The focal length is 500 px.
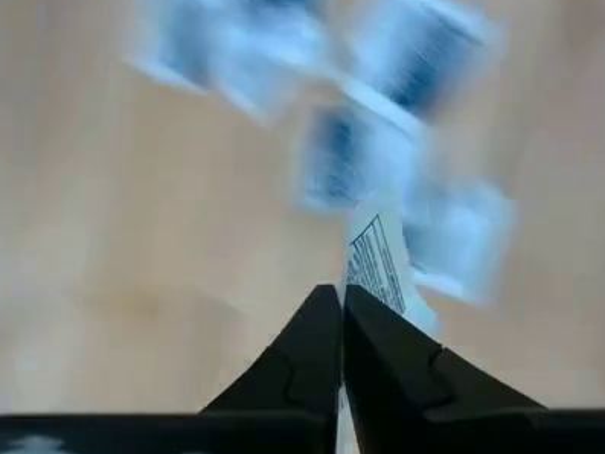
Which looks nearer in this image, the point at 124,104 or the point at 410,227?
the point at 410,227

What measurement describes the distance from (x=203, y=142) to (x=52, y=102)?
0.346 ft

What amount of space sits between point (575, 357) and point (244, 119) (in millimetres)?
163

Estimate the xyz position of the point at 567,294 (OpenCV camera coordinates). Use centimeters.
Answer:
(9.3, 2.4, 17.3)

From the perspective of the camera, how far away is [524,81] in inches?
6.95

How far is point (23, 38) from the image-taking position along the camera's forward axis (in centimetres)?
28.2

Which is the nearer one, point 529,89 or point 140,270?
point 529,89

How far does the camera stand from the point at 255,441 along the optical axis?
0.035 meters

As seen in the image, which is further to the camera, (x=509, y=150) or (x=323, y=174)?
(x=323, y=174)

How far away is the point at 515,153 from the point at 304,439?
0.168 metres

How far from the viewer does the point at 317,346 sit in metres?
0.078

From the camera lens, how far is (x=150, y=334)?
0.828ft

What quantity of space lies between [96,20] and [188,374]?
189 mm

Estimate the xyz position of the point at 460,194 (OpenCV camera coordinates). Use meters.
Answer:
(0.059, -0.012, 0.185)

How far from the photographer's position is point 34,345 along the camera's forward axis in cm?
28.9

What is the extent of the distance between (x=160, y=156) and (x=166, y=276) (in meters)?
0.060

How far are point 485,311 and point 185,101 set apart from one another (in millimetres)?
163

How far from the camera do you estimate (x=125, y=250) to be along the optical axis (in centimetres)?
25.7

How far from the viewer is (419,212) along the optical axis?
191 millimetres

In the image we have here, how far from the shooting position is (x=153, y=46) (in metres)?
0.241

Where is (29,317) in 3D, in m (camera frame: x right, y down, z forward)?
(-0.161, 0.053, 0.290)

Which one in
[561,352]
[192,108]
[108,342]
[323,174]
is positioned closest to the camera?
[561,352]

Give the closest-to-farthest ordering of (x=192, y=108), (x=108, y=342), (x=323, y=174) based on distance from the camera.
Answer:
(x=323, y=174)
(x=192, y=108)
(x=108, y=342)
